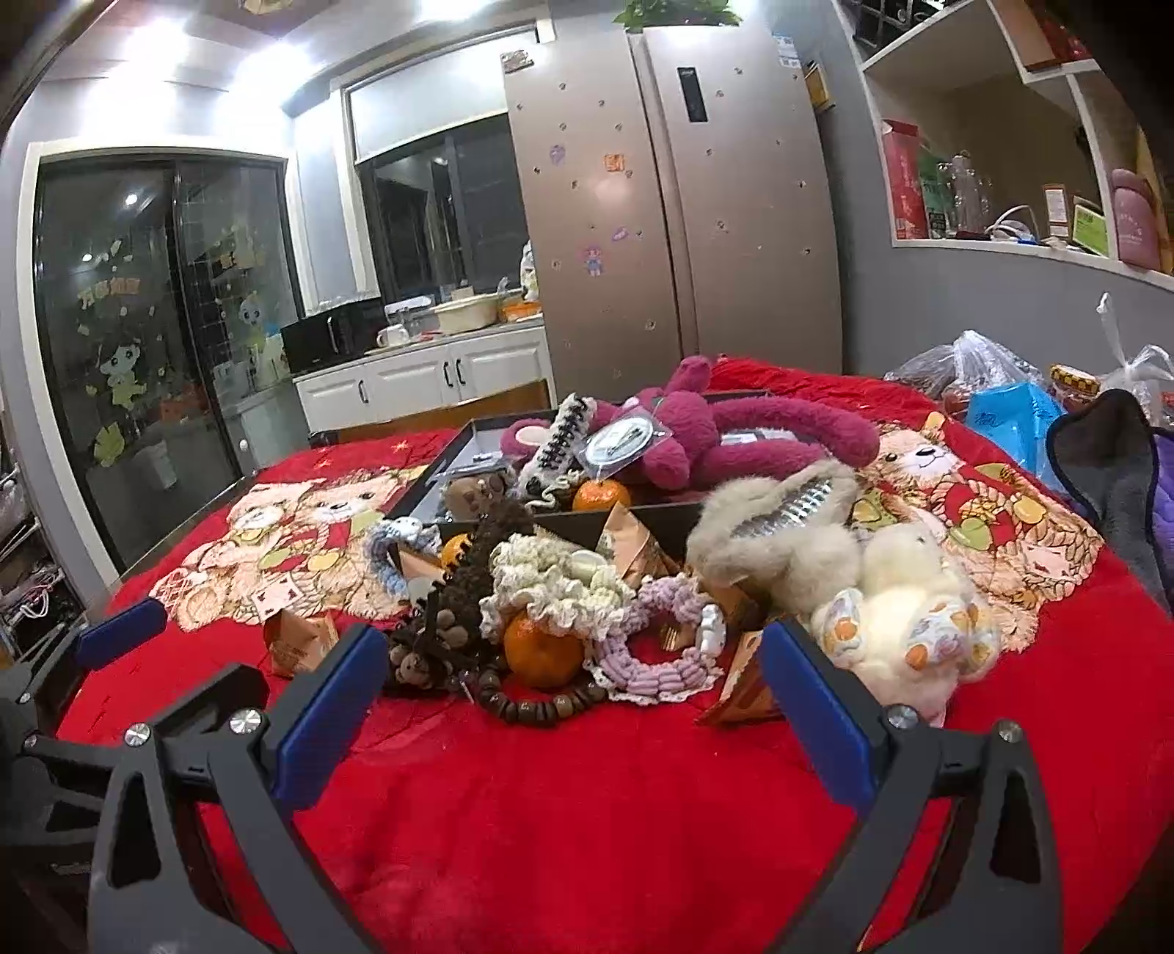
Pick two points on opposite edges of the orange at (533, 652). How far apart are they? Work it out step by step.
True size ≈ 3.6 cm
Edges: (503, 638), (576, 672)
Size in pixels = √((576 − 503)² + (672 − 638)²) = 81 px
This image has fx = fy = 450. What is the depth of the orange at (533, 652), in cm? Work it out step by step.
Distance from the camera = focal length × true size / size in pixels = 450 × 3.6 / 81 = 20.0 cm
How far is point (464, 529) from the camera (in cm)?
27.6
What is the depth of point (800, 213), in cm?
98.1
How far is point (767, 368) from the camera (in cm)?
52.2
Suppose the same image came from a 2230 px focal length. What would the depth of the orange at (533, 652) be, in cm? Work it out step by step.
Distance from the camera = focal length × true size / size in pixels = 2230 × 3.6 / 81 = 99.1 cm
